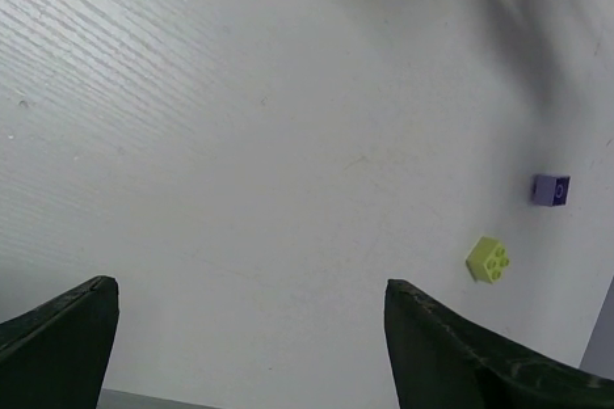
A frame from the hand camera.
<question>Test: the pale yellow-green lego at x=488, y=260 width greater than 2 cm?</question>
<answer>yes</answer>
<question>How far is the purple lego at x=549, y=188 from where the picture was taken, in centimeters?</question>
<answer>Maybe 53.1 cm.</answer>
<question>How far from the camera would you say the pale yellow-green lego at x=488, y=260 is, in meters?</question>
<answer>Approximately 0.493 m.</answer>
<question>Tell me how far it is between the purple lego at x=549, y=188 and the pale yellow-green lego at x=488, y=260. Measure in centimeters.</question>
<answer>Somewhere around 11.4 cm.</answer>
